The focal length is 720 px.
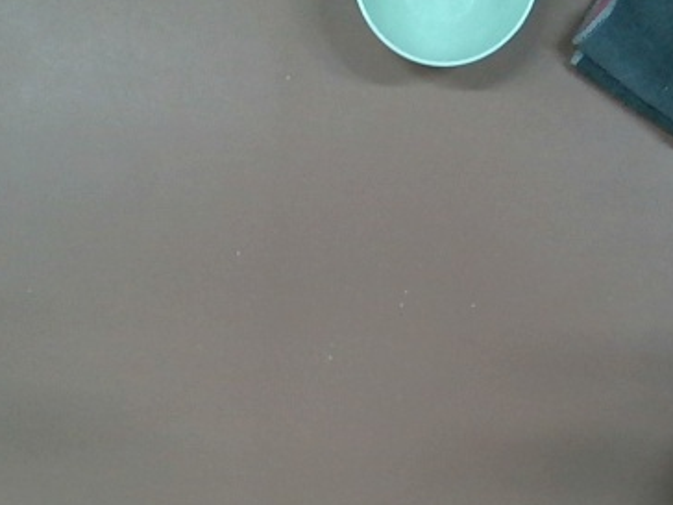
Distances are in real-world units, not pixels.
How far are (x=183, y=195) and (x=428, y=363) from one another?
22.6cm

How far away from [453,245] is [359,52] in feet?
0.51

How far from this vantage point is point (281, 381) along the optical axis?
0.56m

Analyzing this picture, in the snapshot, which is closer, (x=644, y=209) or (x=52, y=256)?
(x=644, y=209)

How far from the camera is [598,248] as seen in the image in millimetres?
533

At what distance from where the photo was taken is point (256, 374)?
0.56 m

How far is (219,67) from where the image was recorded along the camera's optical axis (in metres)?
0.54

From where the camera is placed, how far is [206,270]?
55.6cm

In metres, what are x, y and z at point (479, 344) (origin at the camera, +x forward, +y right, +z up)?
(0.548, 0.111, -0.072)

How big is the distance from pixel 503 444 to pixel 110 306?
0.33 m

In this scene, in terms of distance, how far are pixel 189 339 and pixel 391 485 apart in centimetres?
20.0

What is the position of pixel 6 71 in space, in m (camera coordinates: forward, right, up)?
(0.551, -0.243, 0.132)

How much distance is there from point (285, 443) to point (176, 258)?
6.67 inches

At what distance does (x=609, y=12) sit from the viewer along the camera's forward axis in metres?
0.49

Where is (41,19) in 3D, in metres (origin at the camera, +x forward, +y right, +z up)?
(0.545, -0.214, 0.168)

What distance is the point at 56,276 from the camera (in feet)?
1.85

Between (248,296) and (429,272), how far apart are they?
0.14 metres

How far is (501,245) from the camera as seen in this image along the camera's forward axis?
538 millimetres

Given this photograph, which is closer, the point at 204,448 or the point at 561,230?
the point at 561,230

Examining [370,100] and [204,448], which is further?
[204,448]

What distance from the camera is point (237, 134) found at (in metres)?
0.54
